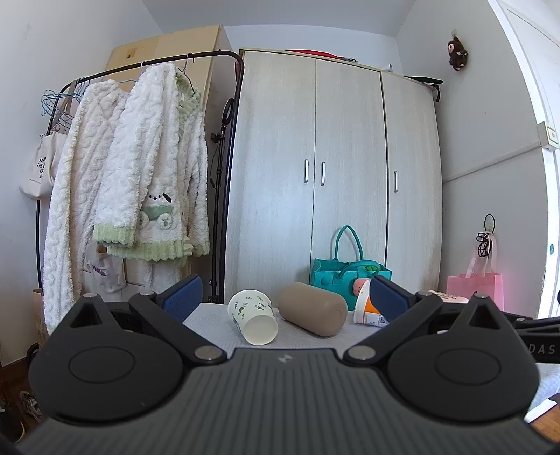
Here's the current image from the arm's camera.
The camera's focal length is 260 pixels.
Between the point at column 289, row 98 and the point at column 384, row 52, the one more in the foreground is the point at column 289, row 98.
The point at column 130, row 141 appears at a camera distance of fifty-eight centimetres.
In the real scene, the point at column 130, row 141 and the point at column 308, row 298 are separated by fifty-eight centimetres, point to point.
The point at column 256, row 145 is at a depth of one hundred six centimetres.
